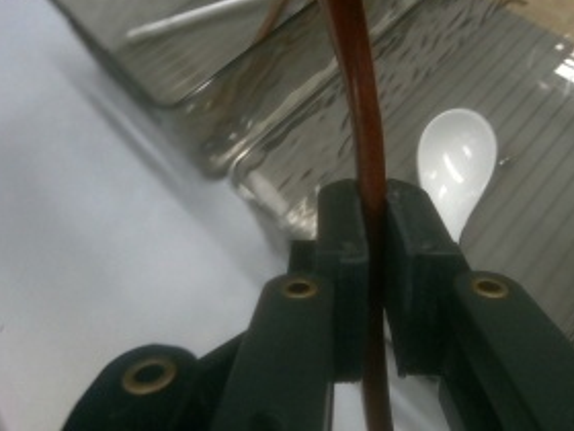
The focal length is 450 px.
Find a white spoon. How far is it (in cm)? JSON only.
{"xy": [458, 138], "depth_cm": 25.2}
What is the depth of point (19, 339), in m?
0.241
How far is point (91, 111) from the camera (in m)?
0.311
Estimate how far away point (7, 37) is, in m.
0.350
